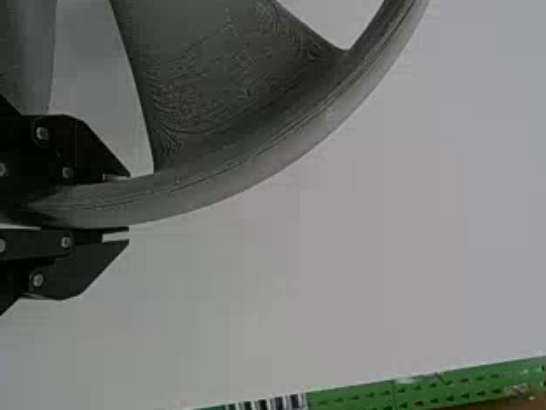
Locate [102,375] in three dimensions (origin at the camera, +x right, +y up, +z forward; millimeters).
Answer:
(-124, -124, 272)

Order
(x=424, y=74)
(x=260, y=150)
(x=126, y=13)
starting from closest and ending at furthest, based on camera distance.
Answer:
(x=260, y=150)
(x=126, y=13)
(x=424, y=74)

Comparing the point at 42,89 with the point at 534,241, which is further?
the point at 534,241

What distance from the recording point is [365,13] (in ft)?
0.85

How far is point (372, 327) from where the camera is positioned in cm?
26.9

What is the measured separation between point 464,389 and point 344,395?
0.37m

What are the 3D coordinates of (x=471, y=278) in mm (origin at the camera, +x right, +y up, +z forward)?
(144, -53, 267)

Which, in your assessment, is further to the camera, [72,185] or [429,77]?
[429,77]

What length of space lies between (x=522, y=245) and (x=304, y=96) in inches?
9.10

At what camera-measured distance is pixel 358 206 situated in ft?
0.87

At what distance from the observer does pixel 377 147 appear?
0.866ft

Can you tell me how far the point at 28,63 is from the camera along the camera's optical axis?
149mm

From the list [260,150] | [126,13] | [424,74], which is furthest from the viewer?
[424,74]

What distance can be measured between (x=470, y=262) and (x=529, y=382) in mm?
1220

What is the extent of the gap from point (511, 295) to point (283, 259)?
169 millimetres

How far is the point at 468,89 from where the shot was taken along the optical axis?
10.31 inches

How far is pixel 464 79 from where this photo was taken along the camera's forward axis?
10.29 inches

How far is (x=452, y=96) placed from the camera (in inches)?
10.32

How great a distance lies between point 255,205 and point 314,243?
5.0 centimetres

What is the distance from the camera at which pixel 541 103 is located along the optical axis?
26.2 cm

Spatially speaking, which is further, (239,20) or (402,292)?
(402,292)

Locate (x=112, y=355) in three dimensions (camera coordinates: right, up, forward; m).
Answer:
(-0.116, -0.108, 0.271)
